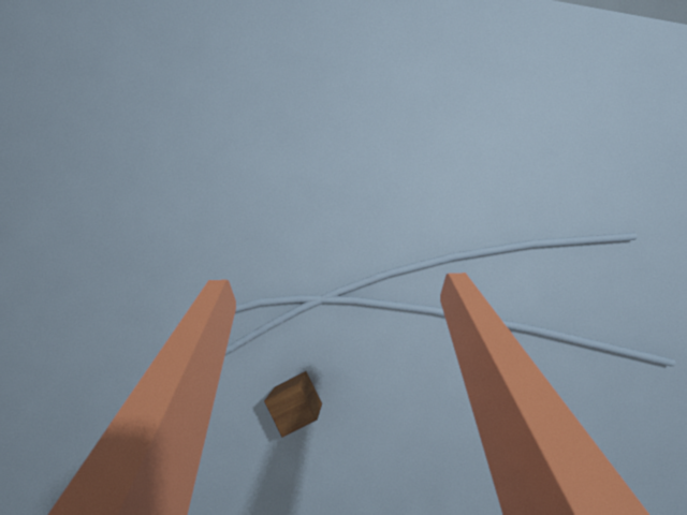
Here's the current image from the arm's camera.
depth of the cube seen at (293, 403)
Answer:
Approx. 24.2 cm
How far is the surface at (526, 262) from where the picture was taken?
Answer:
Approx. 26.2 cm
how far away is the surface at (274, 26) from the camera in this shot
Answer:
Approx. 28.2 cm
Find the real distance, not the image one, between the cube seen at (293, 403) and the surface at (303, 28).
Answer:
Approx. 32.4 cm
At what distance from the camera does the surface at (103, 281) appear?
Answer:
Approx. 28.9 cm
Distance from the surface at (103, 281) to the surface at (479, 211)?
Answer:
Approx. 34.6 cm
